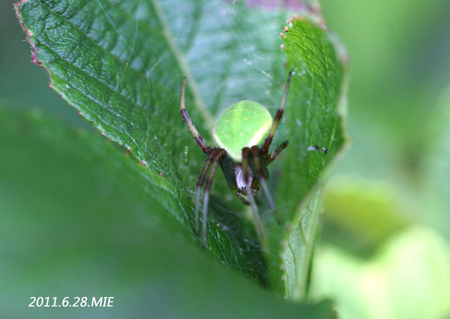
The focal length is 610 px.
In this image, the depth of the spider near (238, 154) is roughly 2.5 in.
